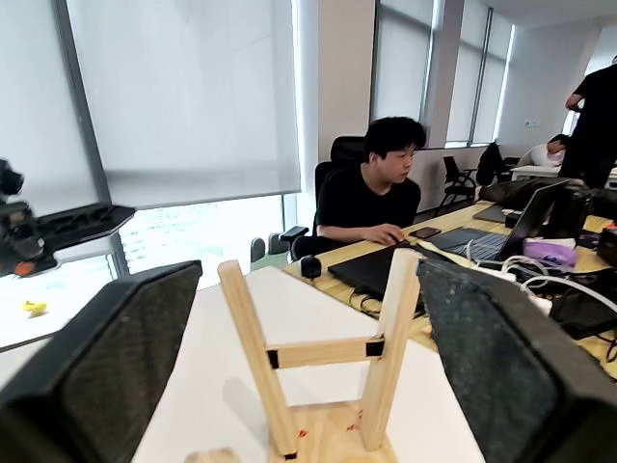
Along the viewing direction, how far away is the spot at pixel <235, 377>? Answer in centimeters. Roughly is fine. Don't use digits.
forty-four centimetres
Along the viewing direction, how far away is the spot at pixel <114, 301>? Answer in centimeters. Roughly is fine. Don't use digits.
six centimetres
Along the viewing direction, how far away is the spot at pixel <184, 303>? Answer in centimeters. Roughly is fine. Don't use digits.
nine centimetres
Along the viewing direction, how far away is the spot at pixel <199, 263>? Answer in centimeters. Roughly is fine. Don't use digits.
ten centimetres
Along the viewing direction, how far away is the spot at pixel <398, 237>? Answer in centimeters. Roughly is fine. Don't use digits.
one hundred one centimetres
